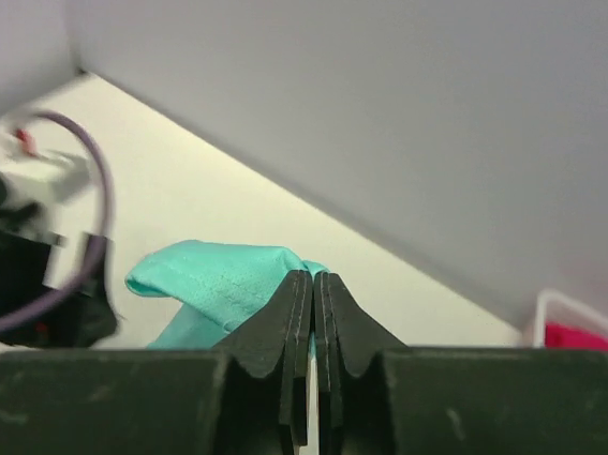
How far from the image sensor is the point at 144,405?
0.030 meters

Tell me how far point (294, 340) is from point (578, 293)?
2.384 ft

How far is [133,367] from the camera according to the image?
0.104ft

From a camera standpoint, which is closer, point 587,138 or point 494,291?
point 587,138

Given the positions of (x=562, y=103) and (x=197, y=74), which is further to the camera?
(x=197, y=74)

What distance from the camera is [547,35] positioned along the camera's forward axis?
453 mm

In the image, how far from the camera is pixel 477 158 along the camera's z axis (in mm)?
586

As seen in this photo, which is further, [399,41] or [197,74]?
[197,74]

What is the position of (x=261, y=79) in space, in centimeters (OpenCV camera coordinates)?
(-6.7, -23.4, 66.5)

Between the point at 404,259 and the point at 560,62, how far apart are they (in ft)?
1.350

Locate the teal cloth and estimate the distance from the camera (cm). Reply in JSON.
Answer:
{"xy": [214, 279], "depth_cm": 14.5}

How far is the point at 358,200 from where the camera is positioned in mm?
735

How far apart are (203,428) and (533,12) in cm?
54.7

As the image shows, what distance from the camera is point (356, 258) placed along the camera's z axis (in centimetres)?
73.5

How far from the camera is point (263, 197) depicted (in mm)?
761

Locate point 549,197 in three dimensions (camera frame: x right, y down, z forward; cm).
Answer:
(34.2, -4.2, 57.5)

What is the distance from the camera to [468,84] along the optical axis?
1.724ft

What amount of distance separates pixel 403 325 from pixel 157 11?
0.641m
